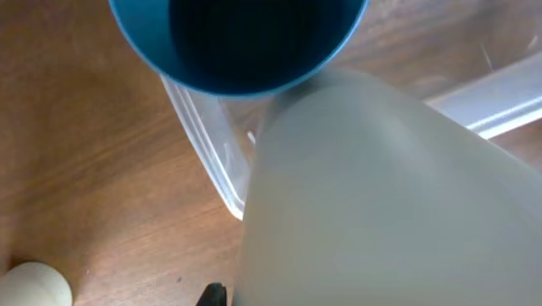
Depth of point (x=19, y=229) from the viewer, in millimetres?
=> 362 mm.
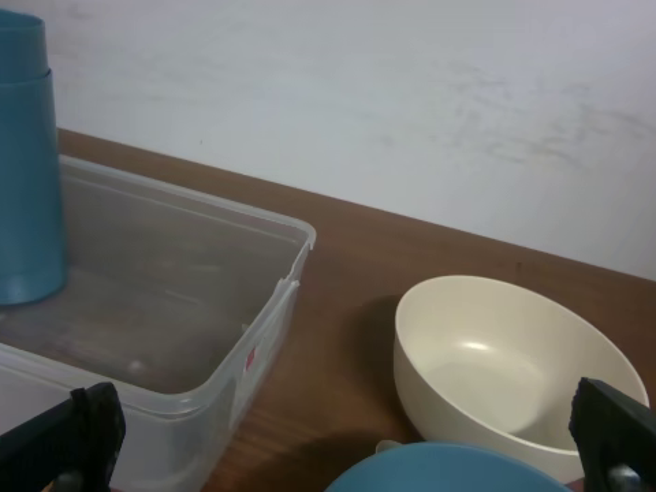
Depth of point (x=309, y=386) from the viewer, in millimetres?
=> 330 mm.
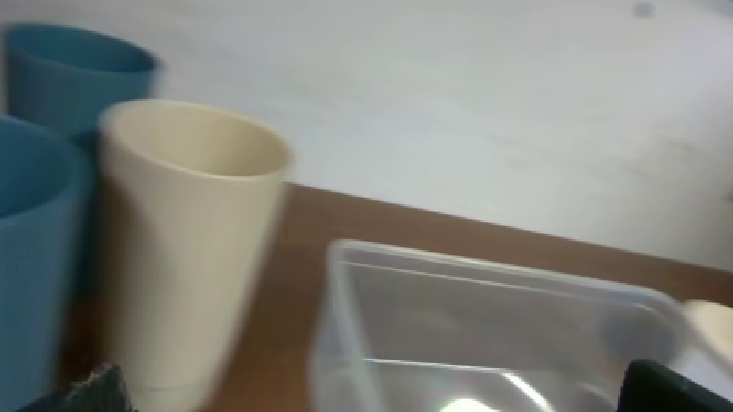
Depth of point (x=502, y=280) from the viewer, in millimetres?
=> 382 mm.
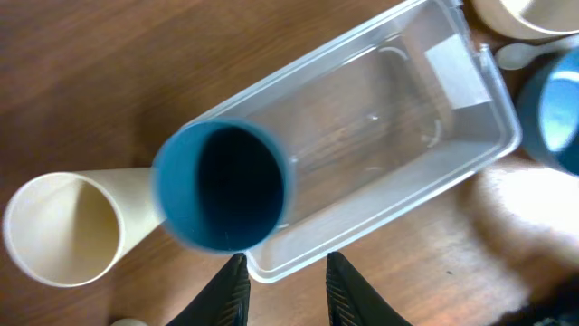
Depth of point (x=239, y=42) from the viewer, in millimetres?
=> 382 mm.
